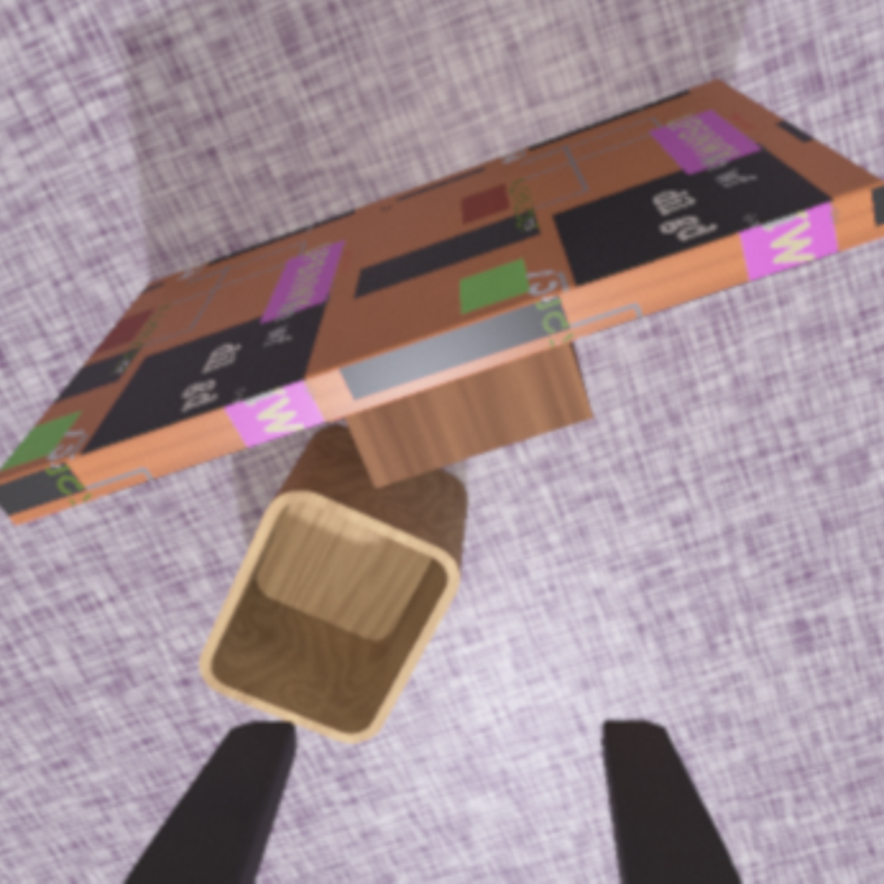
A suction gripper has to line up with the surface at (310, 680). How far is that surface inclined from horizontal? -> Around 90 deg.
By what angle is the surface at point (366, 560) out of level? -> Around 0 deg.
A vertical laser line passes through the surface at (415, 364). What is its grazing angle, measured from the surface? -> Around 78 deg.
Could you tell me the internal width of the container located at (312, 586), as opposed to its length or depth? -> Around 47 mm.
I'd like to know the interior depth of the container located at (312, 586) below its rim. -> Around 44 mm.
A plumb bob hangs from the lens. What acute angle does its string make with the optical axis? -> Around 22 deg.
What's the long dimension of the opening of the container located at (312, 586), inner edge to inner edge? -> Around 60 mm.
